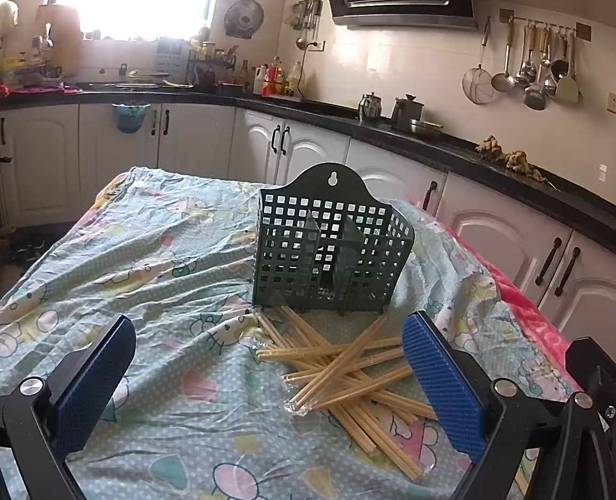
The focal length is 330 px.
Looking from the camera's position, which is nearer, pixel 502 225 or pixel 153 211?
pixel 153 211

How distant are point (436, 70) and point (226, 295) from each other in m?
1.457

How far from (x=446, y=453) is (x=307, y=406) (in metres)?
0.140

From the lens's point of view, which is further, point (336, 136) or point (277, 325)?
point (336, 136)

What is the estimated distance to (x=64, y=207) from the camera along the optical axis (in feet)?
4.096

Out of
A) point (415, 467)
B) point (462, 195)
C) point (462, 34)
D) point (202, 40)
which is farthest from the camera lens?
point (202, 40)

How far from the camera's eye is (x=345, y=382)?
28.7cm

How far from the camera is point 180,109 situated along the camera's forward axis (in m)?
1.418

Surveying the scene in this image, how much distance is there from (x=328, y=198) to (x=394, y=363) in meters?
0.209

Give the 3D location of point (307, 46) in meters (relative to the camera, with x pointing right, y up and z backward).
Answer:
(0.034, 1.340, -1.880)

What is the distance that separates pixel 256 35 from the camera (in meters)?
1.936

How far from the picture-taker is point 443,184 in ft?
2.815

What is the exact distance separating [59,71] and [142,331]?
1.874 metres

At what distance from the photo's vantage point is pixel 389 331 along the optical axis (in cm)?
38.0

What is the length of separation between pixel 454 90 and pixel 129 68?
1.820m

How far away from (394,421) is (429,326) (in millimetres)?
211

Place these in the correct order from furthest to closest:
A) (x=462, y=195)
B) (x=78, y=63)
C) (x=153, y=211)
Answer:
(x=78, y=63) → (x=462, y=195) → (x=153, y=211)

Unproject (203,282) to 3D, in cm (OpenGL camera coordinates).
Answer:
(-12.9, -4.2, -39.2)

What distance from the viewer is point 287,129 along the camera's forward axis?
4.415ft

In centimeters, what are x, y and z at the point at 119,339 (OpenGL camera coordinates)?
(-5.7, -2.9, -8.7)

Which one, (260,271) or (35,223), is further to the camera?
(35,223)

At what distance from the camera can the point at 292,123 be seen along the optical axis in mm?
1312

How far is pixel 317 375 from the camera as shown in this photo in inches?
10.93
